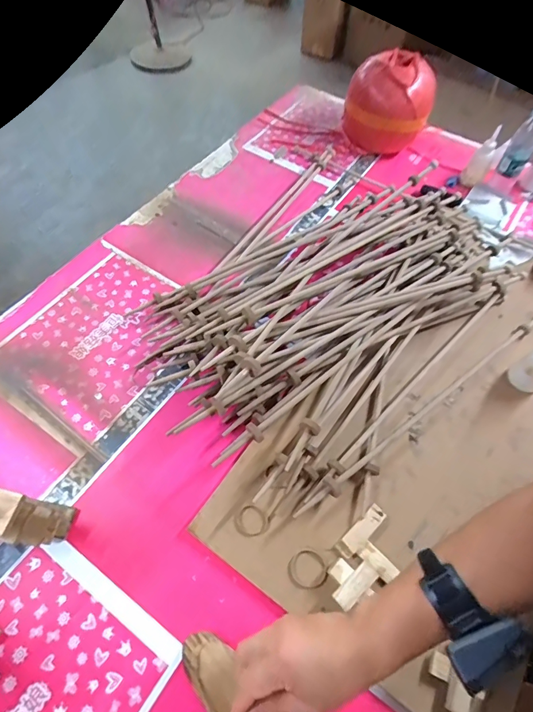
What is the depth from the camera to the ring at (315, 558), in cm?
61.8
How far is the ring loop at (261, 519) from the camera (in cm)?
65.0
